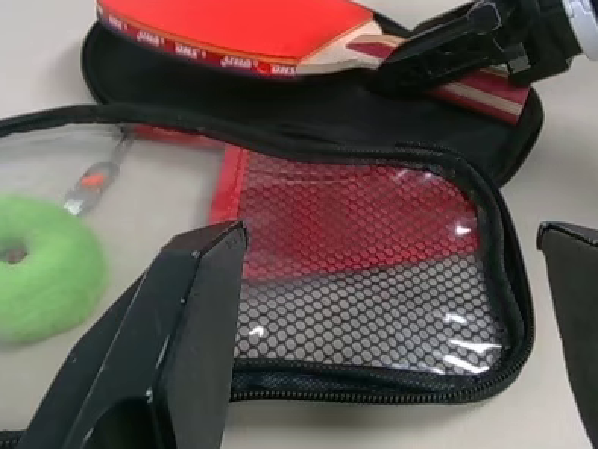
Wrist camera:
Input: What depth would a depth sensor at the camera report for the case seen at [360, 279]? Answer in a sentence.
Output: The case seen at [360, 279] sits 223 mm from the camera.
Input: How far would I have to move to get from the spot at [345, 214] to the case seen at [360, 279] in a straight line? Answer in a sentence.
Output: The straight-line distance between the spot at [345, 214] and the case seen at [360, 279] is 34 mm.
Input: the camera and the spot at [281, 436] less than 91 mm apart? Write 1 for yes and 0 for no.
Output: 0
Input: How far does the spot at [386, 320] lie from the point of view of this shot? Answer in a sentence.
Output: The spot at [386, 320] appears at a camera distance of 208 mm.
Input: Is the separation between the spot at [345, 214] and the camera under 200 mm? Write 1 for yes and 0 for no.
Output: 0
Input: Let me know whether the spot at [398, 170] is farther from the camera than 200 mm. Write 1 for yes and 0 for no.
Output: 1
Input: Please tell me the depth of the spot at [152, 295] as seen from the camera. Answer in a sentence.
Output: In this image, the depth of the spot at [152, 295] is roughly 73 mm.
